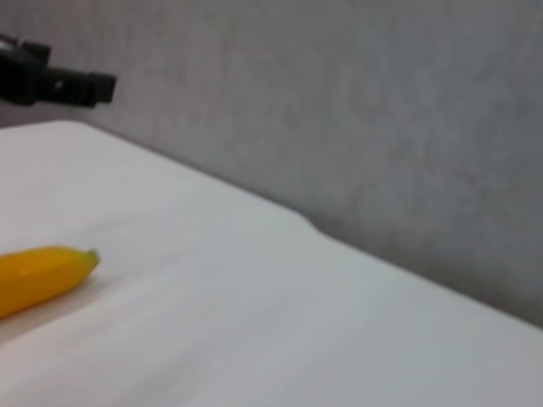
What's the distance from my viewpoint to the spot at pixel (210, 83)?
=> 70.0 centimetres
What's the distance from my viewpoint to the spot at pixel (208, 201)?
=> 65.3 centimetres
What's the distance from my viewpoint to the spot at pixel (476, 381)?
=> 42.4 centimetres
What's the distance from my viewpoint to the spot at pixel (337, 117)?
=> 60.5 centimetres
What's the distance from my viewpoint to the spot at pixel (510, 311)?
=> 53.8 centimetres
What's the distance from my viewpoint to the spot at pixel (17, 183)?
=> 62.6 centimetres
